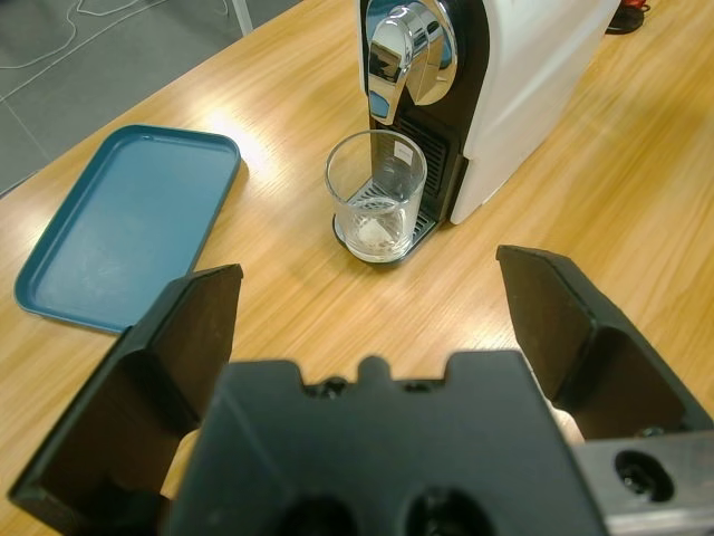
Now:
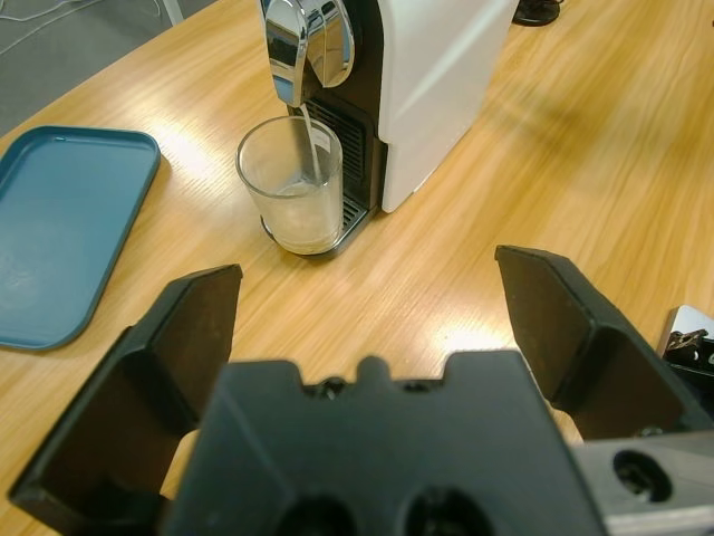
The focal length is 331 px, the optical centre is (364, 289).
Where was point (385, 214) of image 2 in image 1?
[452, 226]
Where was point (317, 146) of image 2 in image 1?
[398, 159]
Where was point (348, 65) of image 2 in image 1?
[446, 84]
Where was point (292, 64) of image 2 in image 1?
[392, 84]
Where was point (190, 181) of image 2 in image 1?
[267, 184]
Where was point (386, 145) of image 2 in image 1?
[467, 161]
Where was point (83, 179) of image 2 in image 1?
[169, 177]
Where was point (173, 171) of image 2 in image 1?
[251, 173]
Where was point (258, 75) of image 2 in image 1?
[333, 81]
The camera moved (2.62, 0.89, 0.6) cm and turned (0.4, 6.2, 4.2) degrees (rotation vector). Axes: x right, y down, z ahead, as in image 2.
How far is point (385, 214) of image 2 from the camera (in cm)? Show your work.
In image 1: (452, 226)
Lens distortion: small
Without the rotation = (452, 226) rotated by (-0.4, -6.2, -4.2) degrees = (410, 225)
Disparity in x = 410 − 385 = 25 px
Pixels from centre = 410 − 364 = 46 px
Depth = (focal length × move right − pixels from centre × move ahead) ÷ disparity = (331 × 2.62 − 46 × 0.6) ÷ 25 = (867.22 − 27.6) ÷ 25 = 839.62 ÷ 25 = 33.6 cm
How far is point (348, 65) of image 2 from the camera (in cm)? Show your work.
In image 1: (446, 84)
Lens distortion: small
Without the rotation = (446, 84) rotated by (-0.4, -6.2, -4.2) degrees = (394, 87)
Disparity in x = 394 − 348 = 46 px
Pixels from centre = 394 − 364 = 30 px
Depth = (focal length × move right − pixels from centre × move ahead) ÷ disparity = (331 × 2.62 − 30 × 0.6) ÷ 46 = (867.22 − 18) ÷ 46 = 849.22 ÷ 46 = 18.5 cm
